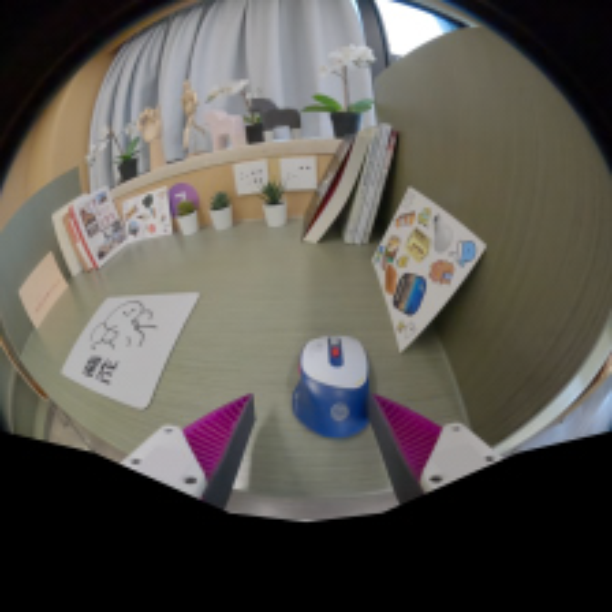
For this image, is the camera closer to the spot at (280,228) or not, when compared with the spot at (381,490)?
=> no
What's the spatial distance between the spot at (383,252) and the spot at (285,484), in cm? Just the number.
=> 34.8
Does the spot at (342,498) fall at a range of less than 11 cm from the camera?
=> no
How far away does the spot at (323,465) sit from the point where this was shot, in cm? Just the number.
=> 16.4
